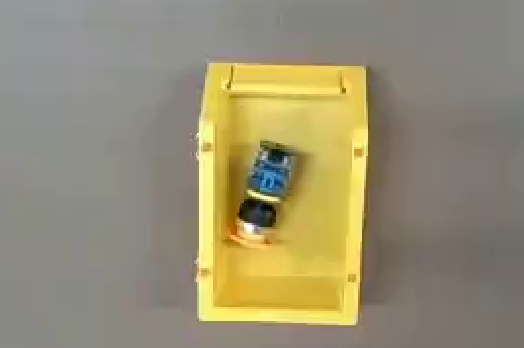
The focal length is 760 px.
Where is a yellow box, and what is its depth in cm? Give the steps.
Position in the image: (319, 270)
Endpoints: (278, 324), (286, 64)
Apparent size = sqrt((286 - 278)^2 + (324 - 64)^2) = 260 px
Actual size ≈ 18.9 cm
Distance = focal length * actual size / apparent size = 760 * 18.9 / 260 = 55.2 cm
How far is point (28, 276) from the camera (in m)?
0.608
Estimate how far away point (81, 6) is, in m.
0.558
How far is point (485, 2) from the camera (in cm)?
56.1
